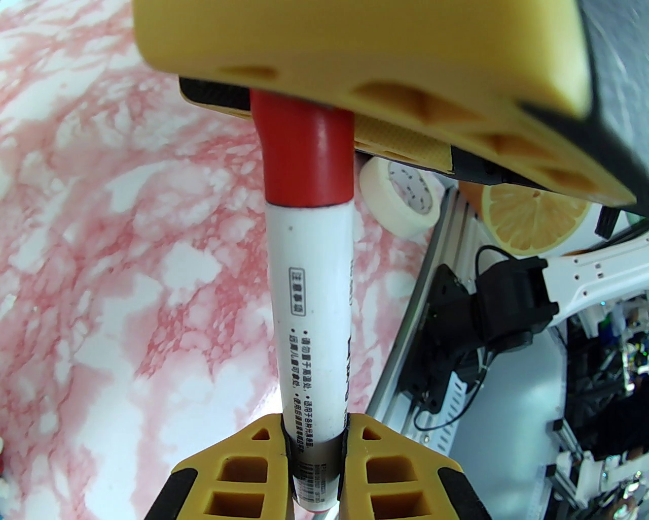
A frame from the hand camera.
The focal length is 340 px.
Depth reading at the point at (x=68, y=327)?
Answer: Roughly 18.0 cm from the viewpoint.
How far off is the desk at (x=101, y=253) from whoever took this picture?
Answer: The camera is 21.3 cm from the desk at (x=101, y=253).
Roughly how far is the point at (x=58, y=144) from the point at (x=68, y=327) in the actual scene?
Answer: It comes to 15.6 cm.
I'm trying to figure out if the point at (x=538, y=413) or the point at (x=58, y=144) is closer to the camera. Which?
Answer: Closer: the point at (x=58, y=144)
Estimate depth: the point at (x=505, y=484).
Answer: About 37.3 cm.
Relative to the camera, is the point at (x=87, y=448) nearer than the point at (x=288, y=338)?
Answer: no
